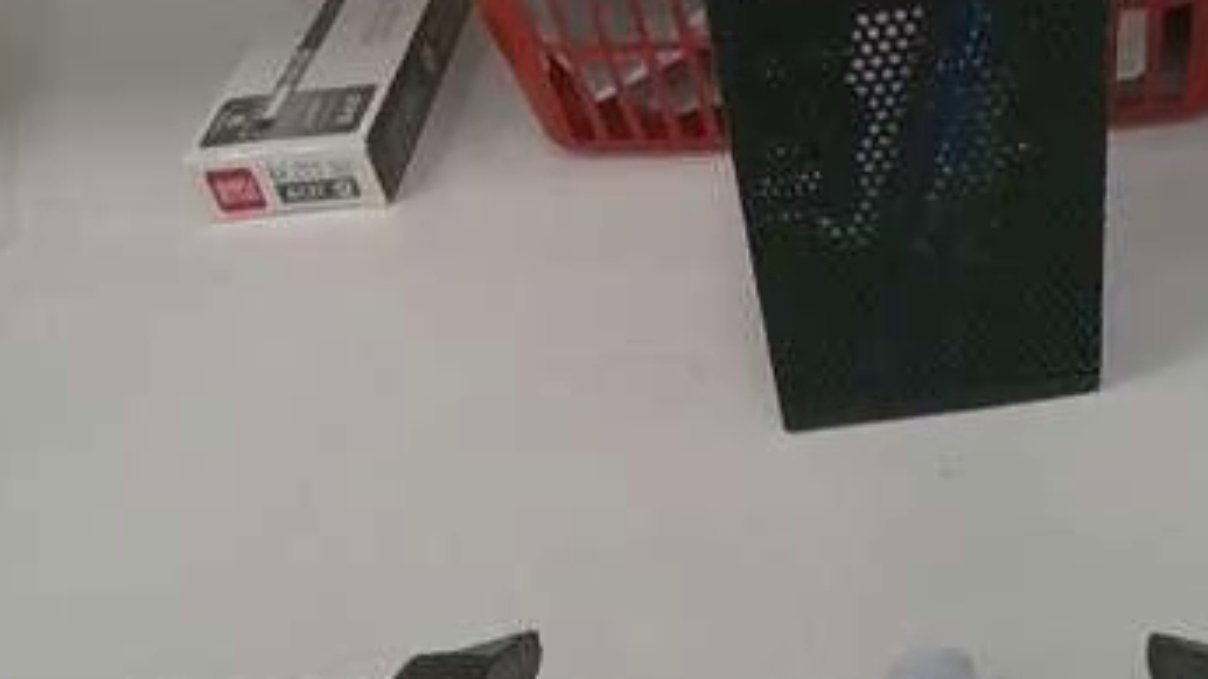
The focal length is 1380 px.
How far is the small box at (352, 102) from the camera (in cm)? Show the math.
True size ≈ 5.4 cm
Opposite edges: (271, 62), (421, 137)
Apparent size = √((421 - 271)² + (137 - 62)²) = 168 px
Distance = focal length · true size / apparent size = 1380 · 5.4 / 168 = 44.4 cm
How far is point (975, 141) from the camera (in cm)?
26.1
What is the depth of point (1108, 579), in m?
0.269
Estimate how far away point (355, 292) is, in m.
0.373
